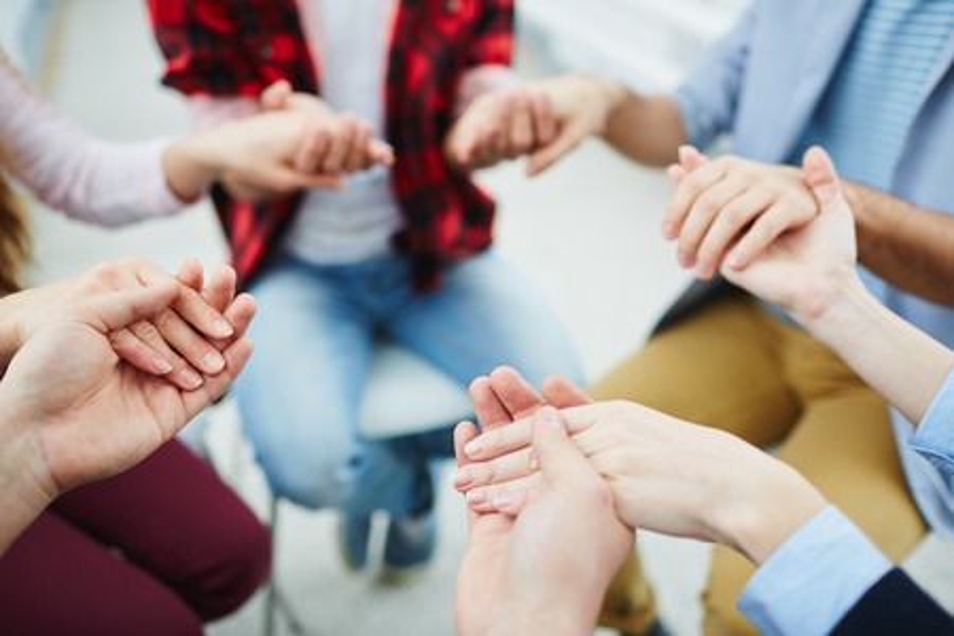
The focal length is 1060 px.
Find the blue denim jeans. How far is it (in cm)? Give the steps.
Location: (340, 350)
Endpoints: (246, 431), (535, 291)
Span in the image = sqrt((535 - 246)**2 + (431 - 291)**2) = 321 px
Actual span ~ 43.1 cm
Distance = focal length * actual span / span in the image = 1060 * 43.1 / 321 = 142.3 cm
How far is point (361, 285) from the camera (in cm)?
147.9
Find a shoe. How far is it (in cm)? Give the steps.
Location: (410, 548)
Endpoints: (393, 584), (429, 509)
Span in the image = sqrt((429 - 393)**2 + (584 - 509)**2) = 83 px
Actual span ~ 12.8 cm
Distance = focal length * actual span / span in the image = 1060 * 12.8 / 83 = 163.5 cm
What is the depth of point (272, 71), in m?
1.377
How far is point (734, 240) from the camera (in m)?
1.167
